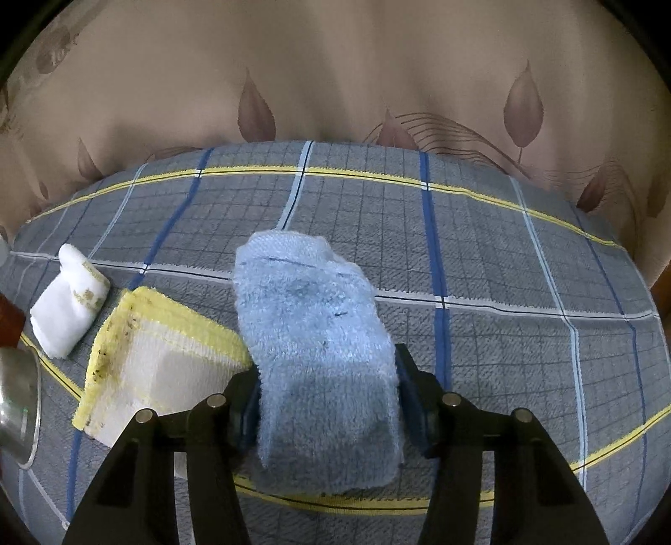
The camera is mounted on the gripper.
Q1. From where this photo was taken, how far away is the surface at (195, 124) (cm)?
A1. 20.9 centimetres

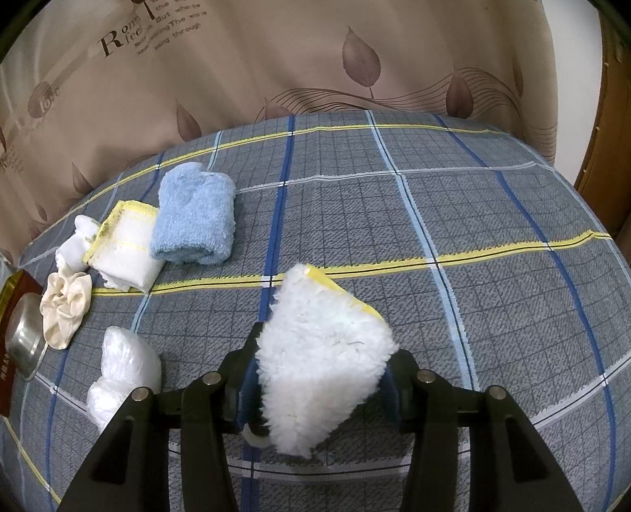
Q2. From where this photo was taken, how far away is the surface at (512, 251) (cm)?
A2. 13.5 centimetres

